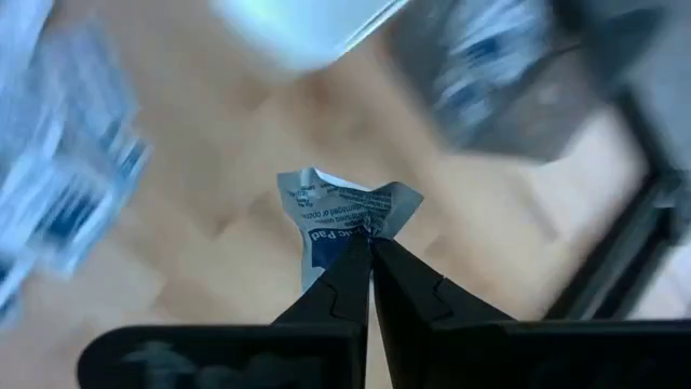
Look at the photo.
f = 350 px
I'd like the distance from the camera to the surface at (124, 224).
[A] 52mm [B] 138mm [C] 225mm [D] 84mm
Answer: C
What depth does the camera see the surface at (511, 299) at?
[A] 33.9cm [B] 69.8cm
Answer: A
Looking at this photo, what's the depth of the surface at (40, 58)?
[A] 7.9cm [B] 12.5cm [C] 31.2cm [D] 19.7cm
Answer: D
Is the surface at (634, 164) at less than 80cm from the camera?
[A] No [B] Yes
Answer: B
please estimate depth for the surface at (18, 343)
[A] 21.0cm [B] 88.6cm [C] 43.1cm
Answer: A
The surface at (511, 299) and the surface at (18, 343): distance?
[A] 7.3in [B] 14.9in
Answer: B
